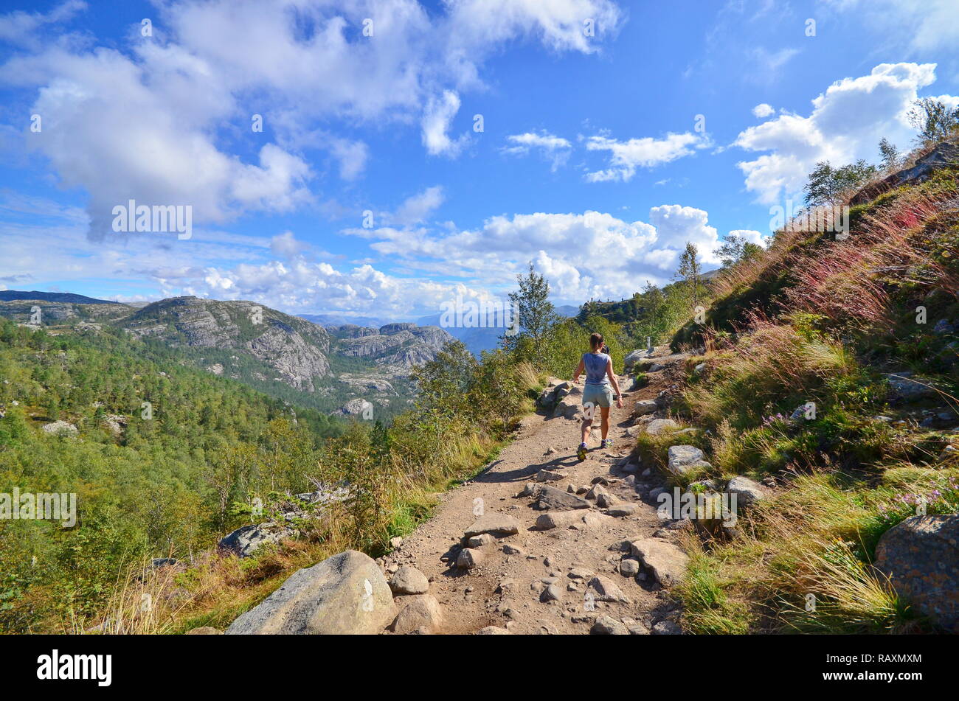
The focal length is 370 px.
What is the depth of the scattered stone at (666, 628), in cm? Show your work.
Edges: (650, 630), (682, 629)
Real size ≈ 29.8 cm
Size in pixels = √((682 − 650)² + (630 − 629)²) = 32 px
Distance = focal length × real size / size in pixels = 370 × 29.8 / 32 = 344.6 cm
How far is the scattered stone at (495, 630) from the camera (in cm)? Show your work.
Edges: (475, 633), (511, 633)
Real size ≈ 36.6 cm
Size in pixels = 511 − 475 = 36 px
Distance = focal length × real size / size in pixels = 370 × 36.6 / 36 = 376.2 cm
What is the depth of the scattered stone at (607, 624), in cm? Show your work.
Edges: (590, 629), (629, 631)
Real size ≈ 38.4 cm
Size in pixels = √((629 − 590)² + (631 − 629)²) = 39 px
Distance = focal length × real size / size in pixels = 370 × 38.4 / 39 = 364.3 cm
